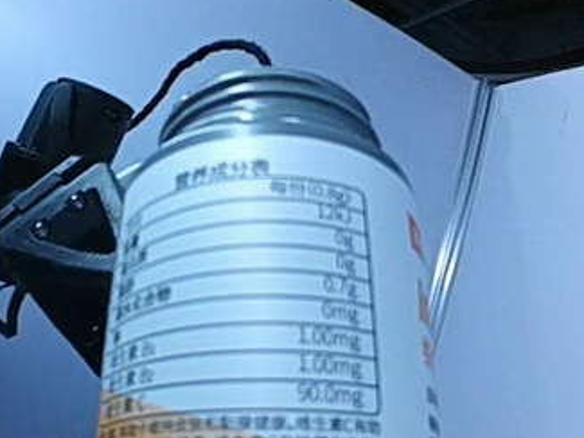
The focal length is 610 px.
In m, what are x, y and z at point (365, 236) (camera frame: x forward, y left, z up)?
(0.082, -0.010, -0.002)

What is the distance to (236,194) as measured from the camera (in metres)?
0.080

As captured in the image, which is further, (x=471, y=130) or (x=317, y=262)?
(x=471, y=130)

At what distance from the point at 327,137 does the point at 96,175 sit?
0.683ft

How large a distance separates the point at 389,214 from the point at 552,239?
869 millimetres

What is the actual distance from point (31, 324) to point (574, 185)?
2.629ft

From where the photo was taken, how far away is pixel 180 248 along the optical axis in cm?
7.9

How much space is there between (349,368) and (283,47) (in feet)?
2.857

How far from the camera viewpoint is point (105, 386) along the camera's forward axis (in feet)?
0.256

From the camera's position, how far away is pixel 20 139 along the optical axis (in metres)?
0.383

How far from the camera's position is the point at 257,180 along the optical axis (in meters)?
0.081

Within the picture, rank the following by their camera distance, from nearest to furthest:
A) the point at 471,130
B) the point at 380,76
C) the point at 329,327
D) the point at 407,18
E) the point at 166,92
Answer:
the point at 329,327 < the point at 166,92 < the point at 380,76 < the point at 471,130 < the point at 407,18

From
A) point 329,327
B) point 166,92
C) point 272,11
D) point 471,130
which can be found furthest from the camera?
point 471,130

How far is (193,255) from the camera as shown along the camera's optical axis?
77 millimetres

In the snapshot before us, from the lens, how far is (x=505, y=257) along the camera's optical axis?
93.8cm

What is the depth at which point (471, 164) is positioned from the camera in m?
1.064

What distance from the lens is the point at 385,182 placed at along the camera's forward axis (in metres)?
0.090

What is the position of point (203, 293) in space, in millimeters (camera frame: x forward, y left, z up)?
(74, 11, -9)

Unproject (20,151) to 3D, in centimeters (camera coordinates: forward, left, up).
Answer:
(35.8, 17.0, 4.6)

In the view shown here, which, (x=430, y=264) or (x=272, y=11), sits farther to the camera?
(x=430, y=264)

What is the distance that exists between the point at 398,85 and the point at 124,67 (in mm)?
452

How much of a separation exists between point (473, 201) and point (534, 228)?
0.540 ft

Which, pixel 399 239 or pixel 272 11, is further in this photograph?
pixel 272 11
